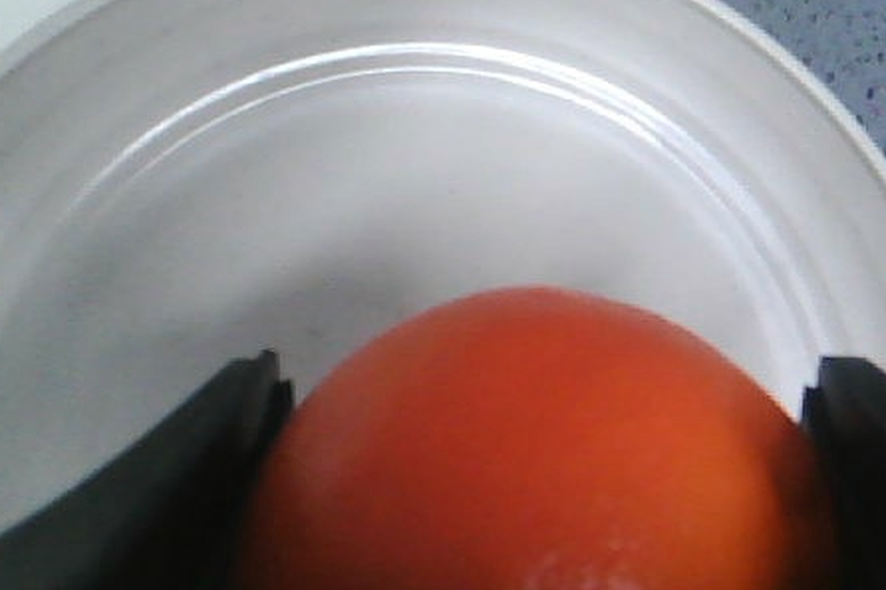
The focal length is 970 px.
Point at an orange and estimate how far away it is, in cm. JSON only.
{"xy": [533, 509], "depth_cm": 8.6}
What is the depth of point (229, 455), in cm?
10.1
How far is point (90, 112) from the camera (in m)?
0.16
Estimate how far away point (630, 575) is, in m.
0.08
